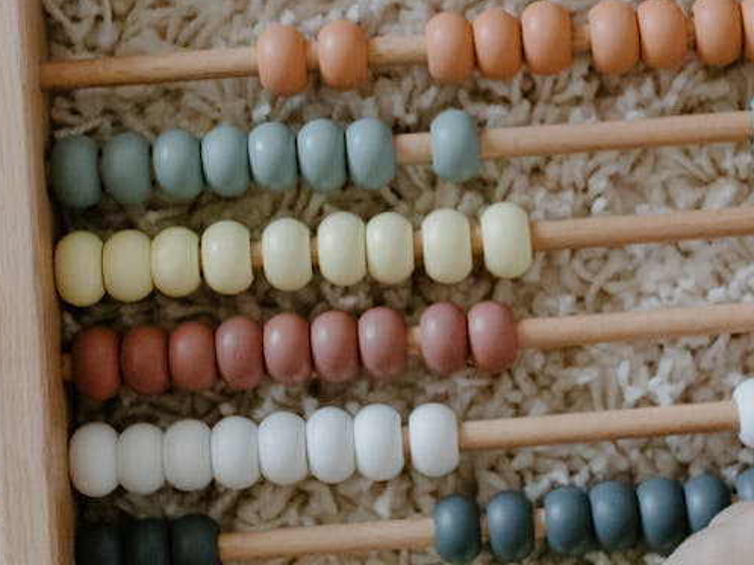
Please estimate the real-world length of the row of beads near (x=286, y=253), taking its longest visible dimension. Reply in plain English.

Along its longest axis, the row of beads near (x=286, y=253) measures 13.0 cm.

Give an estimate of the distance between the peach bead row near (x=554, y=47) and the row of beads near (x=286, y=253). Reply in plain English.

The straight-line distance between the peach bead row near (x=554, y=47) and the row of beads near (x=286, y=253) is 9.2 cm.

